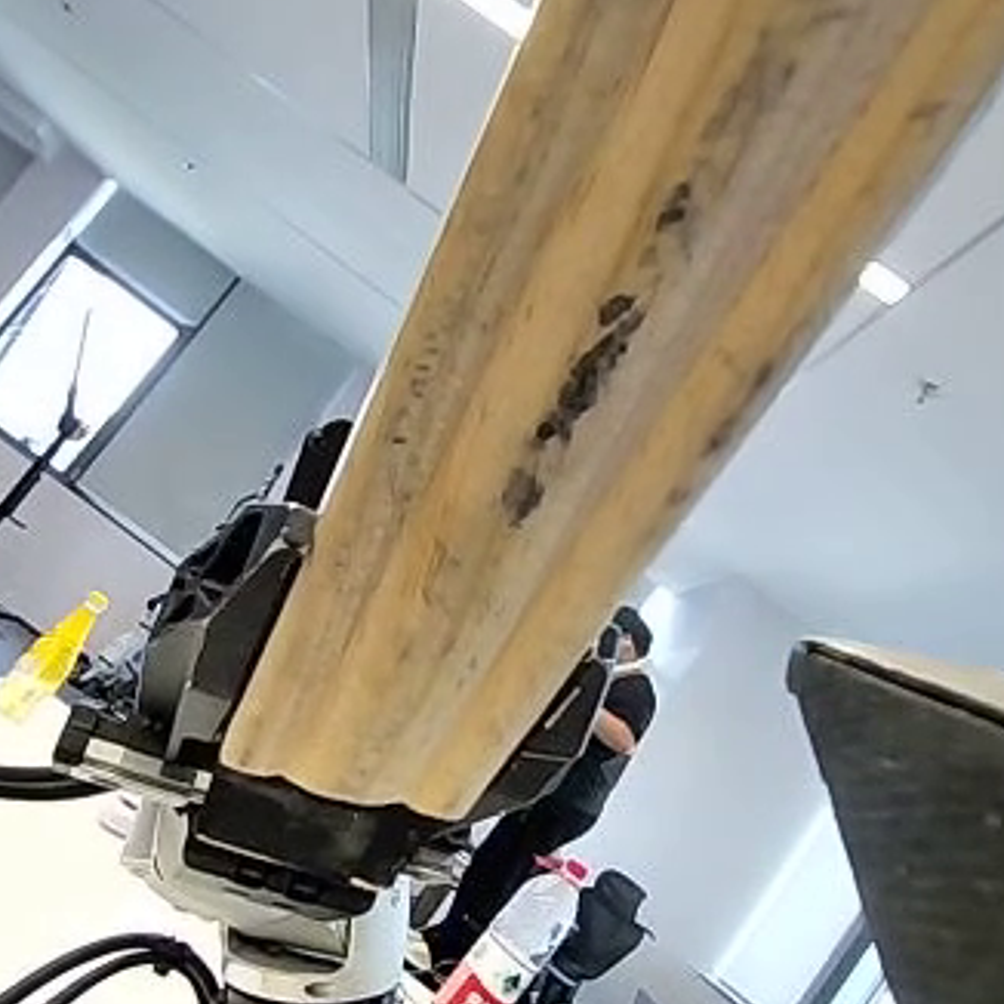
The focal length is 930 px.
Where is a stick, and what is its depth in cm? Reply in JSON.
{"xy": [783, 10], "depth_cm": 7.4}
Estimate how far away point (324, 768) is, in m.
0.128
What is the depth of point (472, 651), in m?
0.113
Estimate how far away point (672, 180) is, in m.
0.082
